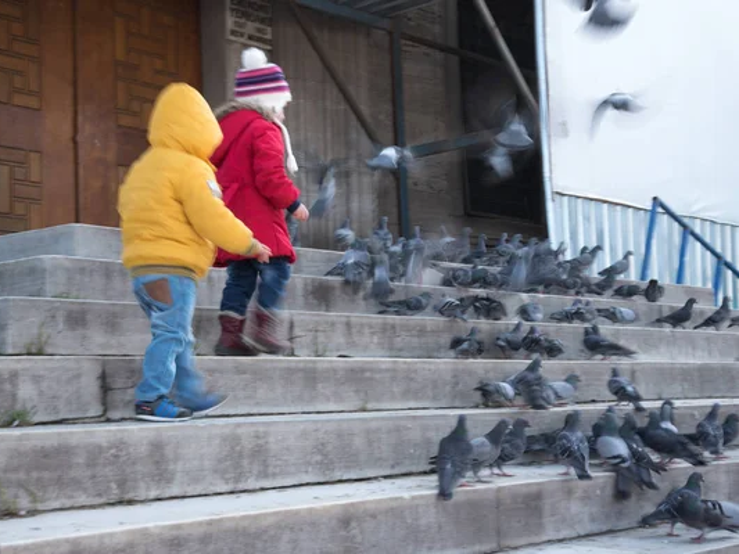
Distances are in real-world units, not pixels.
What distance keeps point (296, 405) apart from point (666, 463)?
2.44m

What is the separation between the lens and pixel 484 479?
5562 millimetres

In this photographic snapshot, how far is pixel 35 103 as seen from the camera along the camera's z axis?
33.2 ft

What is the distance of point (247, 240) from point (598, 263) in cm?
748

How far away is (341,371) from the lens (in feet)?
19.3

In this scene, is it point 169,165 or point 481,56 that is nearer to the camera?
point 169,165

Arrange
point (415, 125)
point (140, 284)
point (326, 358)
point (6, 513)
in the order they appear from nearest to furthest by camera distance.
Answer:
point (6, 513) → point (140, 284) → point (326, 358) → point (415, 125)

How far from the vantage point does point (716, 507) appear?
568 cm

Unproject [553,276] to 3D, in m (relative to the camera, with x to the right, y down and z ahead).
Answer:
(1.58, -0.01, 9.38)

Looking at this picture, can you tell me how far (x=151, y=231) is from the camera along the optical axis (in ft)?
15.9

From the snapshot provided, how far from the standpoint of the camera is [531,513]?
542 cm

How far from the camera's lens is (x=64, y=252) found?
655 centimetres

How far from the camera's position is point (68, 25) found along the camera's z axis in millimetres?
10483

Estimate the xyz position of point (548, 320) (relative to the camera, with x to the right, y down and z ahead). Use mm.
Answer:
(1448, 354, 8885)

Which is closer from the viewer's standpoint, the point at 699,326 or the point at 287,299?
the point at 287,299

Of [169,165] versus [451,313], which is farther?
[451,313]

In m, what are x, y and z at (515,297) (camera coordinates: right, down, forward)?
(1.17, 0.16, 8.79)

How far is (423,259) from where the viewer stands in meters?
8.82

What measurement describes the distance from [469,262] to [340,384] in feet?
14.5

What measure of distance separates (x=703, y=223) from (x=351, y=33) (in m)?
4.82

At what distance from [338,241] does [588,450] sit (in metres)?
3.66

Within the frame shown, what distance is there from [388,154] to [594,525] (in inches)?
244

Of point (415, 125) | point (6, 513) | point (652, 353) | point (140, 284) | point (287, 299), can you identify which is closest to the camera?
point (6, 513)
